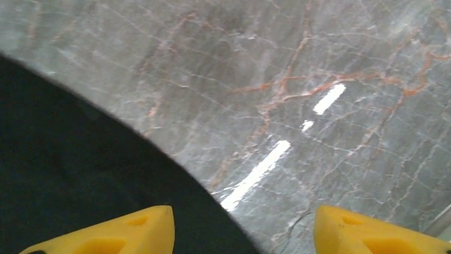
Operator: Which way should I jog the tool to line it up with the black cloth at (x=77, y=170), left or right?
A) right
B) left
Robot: B
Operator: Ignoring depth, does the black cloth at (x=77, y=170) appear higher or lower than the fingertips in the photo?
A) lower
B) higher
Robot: B
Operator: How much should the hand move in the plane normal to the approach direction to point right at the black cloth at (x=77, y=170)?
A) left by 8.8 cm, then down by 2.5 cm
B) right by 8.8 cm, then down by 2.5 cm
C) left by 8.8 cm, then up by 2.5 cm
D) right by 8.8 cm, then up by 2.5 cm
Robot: A
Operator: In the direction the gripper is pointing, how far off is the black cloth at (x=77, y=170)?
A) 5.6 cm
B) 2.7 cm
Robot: A
